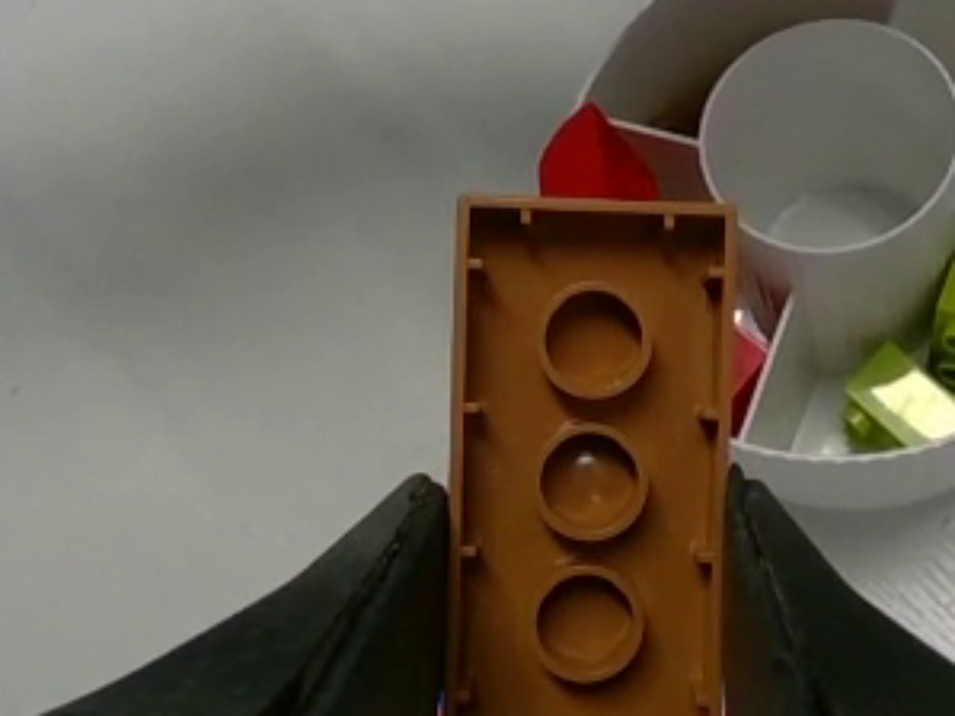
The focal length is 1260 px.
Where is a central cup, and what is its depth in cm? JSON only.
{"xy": [828, 129], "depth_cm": 34.5}
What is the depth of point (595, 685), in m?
0.14
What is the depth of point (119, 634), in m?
0.42
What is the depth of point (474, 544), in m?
0.14
